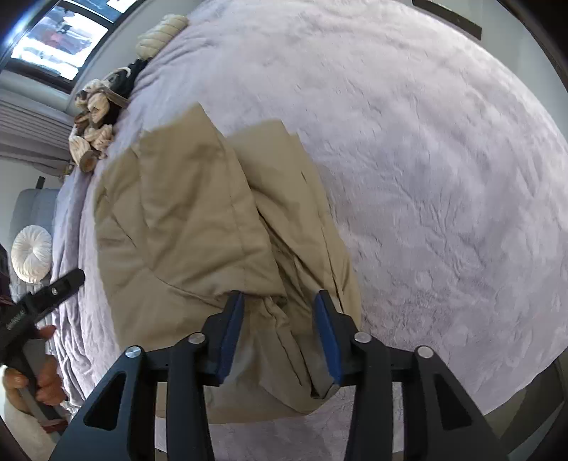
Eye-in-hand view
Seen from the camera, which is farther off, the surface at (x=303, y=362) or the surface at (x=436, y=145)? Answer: Between the surface at (x=303, y=362) and the surface at (x=436, y=145), the one lying at greater depth is the surface at (x=436, y=145).
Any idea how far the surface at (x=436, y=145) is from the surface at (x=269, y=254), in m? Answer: The surface at (x=269, y=254) lies at a distance from the surface at (x=436, y=145) of about 0.190 m.
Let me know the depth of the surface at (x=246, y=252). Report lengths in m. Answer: Relative to the camera, the surface at (x=246, y=252) sits at a depth of 0.146 m.
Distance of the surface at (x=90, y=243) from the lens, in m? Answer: The estimated depth of the surface at (x=90, y=243) from the camera is 0.566 m.
